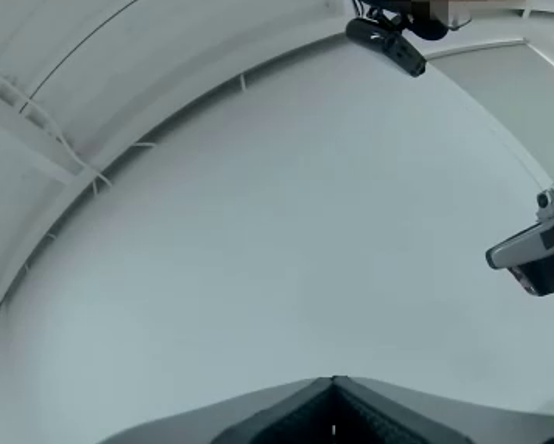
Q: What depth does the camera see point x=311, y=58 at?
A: 1153 millimetres
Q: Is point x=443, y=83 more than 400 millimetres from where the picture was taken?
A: yes
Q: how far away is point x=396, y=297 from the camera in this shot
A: 623 millimetres
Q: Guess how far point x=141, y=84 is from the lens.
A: 1106 millimetres
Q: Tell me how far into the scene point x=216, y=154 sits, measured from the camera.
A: 1041 millimetres
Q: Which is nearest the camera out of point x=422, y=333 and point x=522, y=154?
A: point x=422, y=333
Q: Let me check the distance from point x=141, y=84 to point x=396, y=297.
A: 1497 millimetres
